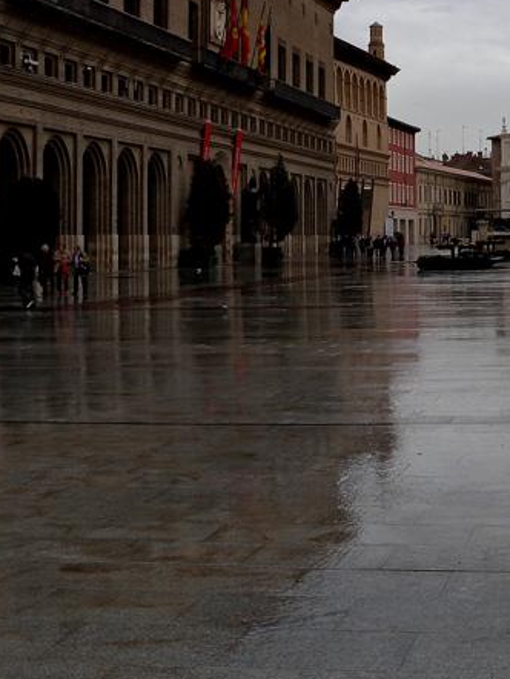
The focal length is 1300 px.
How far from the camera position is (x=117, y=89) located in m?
53.3

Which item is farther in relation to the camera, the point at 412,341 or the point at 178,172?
the point at 178,172

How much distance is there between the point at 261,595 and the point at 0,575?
58.7 inches

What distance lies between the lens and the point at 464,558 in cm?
678

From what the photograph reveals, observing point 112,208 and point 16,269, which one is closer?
point 16,269

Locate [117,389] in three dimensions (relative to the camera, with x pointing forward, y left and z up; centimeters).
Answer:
(1550, 158, -55)

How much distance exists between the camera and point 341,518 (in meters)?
8.08

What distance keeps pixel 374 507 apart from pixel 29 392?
782 cm

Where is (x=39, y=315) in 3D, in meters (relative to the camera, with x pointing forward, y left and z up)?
(30.12, 4.83, 0.58)

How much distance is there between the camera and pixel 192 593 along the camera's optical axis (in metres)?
6.66

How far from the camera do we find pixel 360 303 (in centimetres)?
3339

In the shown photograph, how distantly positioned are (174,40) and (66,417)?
47062 millimetres

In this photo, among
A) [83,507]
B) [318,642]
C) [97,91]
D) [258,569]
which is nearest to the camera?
[318,642]

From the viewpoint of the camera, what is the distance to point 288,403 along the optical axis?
13.8 m

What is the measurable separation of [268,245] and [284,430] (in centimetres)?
6062

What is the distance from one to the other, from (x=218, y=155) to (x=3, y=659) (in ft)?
203

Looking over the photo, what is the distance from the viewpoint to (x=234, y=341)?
22.0 m

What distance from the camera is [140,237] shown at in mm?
56464

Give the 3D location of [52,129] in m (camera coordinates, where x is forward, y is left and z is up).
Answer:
(46.76, 7.20, 7.48)

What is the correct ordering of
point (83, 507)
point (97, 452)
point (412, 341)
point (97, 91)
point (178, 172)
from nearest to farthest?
1. point (83, 507)
2. point (97, 452)
3. point (412, 341)
4. point (97, 91)
5. point (178, 172)

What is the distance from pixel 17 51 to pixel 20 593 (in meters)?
39.1

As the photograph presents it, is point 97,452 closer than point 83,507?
No

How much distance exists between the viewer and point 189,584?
6.83 meters
